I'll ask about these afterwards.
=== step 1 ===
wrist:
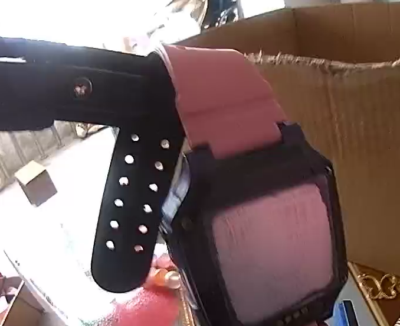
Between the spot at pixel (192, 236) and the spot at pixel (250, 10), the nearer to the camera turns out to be the spot at pixel (192, 236).
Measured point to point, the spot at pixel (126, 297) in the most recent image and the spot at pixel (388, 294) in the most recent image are 0.2 m apart.
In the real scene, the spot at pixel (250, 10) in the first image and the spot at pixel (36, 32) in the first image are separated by 1.4 m, point to point.
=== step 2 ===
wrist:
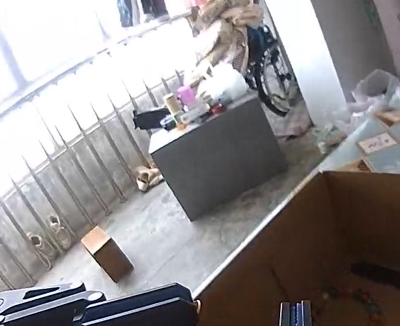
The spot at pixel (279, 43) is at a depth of 2.2 m.
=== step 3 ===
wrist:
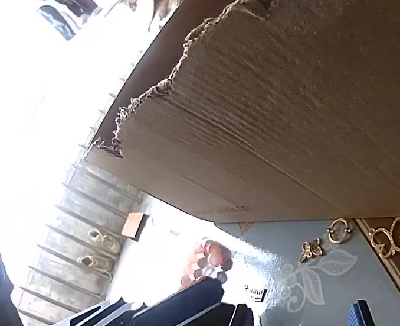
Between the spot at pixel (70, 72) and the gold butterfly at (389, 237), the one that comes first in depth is the gold butterfly at (389, 237).
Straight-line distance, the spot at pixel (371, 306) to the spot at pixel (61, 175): 2.5 m.
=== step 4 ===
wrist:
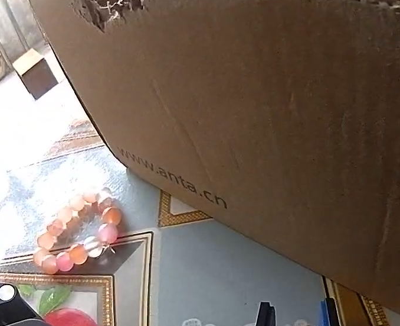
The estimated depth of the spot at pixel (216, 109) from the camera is 0.1 m.
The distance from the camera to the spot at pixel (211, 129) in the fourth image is 0.1 m.
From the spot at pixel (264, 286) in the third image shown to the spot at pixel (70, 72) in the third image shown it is 2.6 m.
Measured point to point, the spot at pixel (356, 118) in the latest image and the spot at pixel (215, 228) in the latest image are 0.1 m apart.
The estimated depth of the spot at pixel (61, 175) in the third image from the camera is 2.4 m.
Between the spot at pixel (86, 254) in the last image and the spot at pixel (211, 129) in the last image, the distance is 0.1 m.
